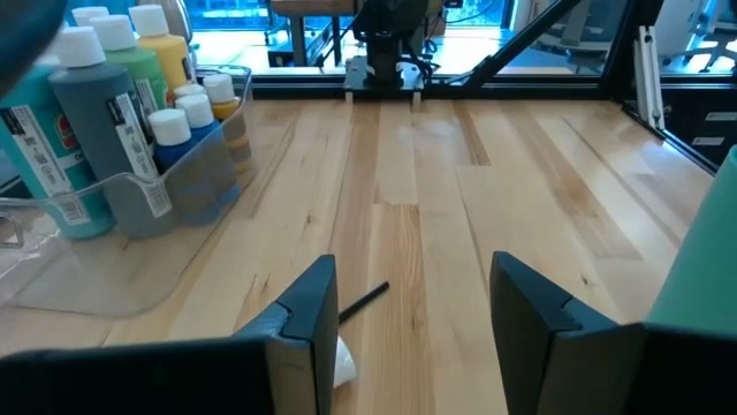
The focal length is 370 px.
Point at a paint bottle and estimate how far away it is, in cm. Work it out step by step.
Position in the image: (205, 128)
Endpoints: (190, 96), (235, 199)
Apparent size = √((235 - 190)² + (199 - 96)²) = 112 px
Real size ≈ 10.3 cm
Depth = focal length × real size / apparent size = 370 × 10.3 / 112 = 34.0 cm
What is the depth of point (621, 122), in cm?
51.3
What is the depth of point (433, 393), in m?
0.213
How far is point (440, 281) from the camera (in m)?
0.282
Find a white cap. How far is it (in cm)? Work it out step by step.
Position in the image: (167, 120)
Endpoints: (164, 110), (176, 144)
Apparent size = √((176 - 164)² + (144 - 110)²) = 36 px
Real size ≈ 2.8 cm
Depth = focal length × real size / apparent size = 370 × 2.8 / 36 = 28.8 cm
